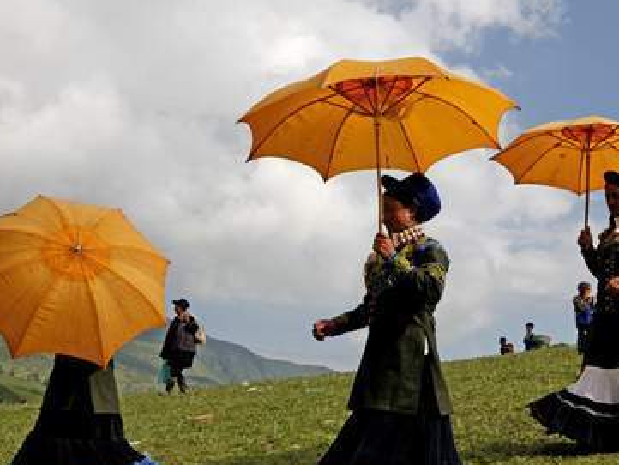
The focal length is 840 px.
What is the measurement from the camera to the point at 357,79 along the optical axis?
24.3ft

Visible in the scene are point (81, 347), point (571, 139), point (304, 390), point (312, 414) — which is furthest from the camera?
point (304, 390)

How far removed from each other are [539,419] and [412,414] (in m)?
4.54

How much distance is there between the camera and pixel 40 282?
9603 millimetres

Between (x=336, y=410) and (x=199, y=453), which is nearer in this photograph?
(x=199, y=453)

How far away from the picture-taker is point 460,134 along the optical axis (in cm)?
840

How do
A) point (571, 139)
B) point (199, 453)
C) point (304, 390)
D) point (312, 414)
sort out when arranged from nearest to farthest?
point (571, 139), point (199, 453), point (312, 414), point (304, 390)

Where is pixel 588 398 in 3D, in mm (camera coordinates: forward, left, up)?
(10899, -3722, -2219)

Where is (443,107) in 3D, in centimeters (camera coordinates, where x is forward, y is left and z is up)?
(820, -132, 123)

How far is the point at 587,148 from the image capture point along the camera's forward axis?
11.6m

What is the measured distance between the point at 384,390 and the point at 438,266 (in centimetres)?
119

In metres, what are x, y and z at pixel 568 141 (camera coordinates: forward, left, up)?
(12.01, -3.79, 1.33)

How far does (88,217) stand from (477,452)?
6.10m

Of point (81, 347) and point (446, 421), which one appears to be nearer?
point (446, 421)

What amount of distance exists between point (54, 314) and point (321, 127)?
3638mm

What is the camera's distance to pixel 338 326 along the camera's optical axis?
7.87 m

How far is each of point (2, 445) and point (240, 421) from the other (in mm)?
4852

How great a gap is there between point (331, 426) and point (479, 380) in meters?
6.52

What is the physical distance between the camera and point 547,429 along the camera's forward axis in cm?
1110

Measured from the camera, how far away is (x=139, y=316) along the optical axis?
9728 mm

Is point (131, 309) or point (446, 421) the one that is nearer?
point (446, 421)

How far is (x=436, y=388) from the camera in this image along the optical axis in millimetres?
7535

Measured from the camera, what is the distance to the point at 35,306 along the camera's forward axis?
953 centimetres
